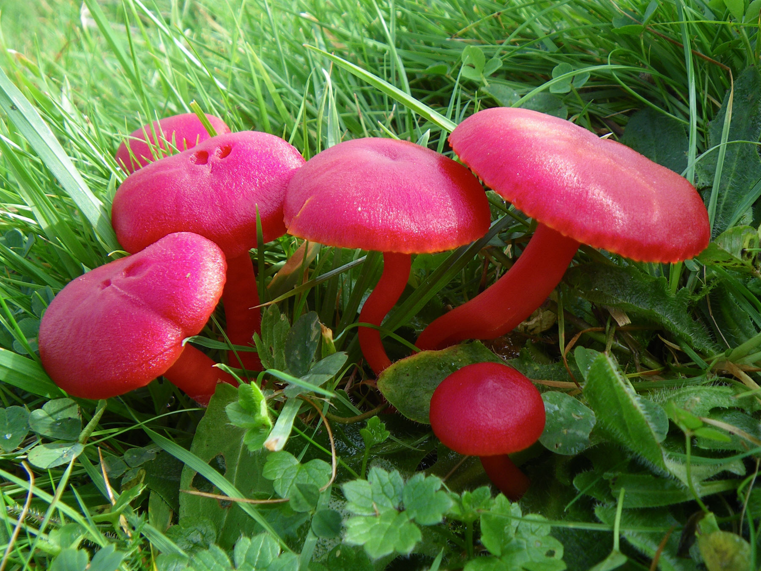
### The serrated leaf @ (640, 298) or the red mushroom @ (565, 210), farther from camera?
serrated leaf

